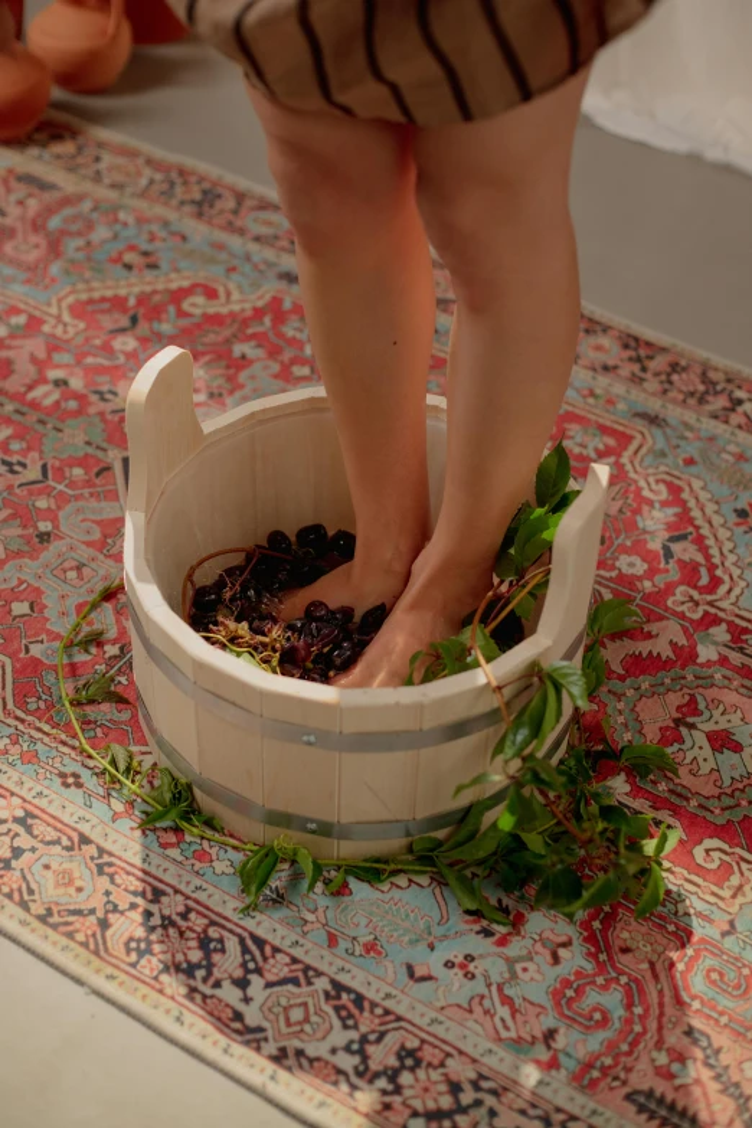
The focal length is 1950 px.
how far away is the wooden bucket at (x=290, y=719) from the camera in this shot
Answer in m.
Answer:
~1.63 m
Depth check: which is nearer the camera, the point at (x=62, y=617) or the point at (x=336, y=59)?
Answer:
the point at (x=336, y=59)
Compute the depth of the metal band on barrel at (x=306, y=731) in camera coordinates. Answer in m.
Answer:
~1.63 m
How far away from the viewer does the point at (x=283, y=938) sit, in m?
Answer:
~1.71 m
